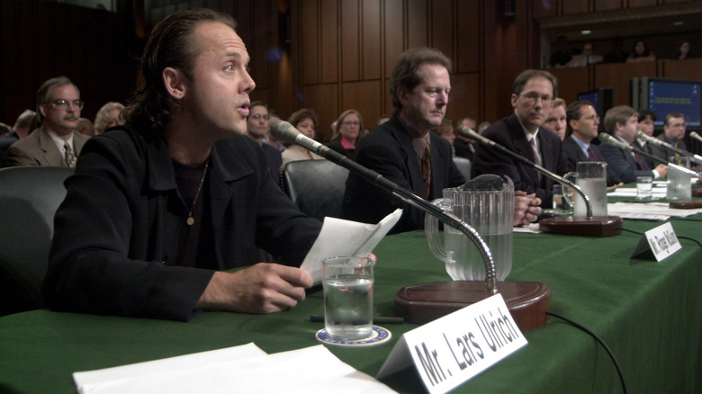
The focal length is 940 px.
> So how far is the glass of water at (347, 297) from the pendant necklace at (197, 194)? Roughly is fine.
2 feet
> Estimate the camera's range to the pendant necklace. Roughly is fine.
6 feet
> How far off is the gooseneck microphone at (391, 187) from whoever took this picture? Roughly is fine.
5 feet
